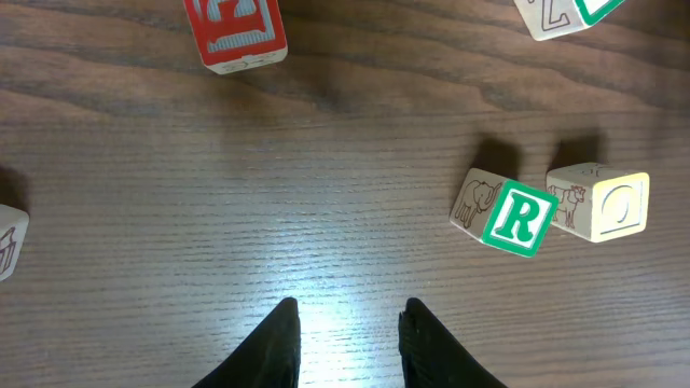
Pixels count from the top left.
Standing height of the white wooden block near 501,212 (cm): 3.0
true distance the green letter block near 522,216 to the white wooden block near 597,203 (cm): 3.8
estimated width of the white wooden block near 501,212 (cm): 2.9
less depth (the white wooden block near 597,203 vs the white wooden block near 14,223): white wooden block near 14,223
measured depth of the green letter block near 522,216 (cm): 15.2
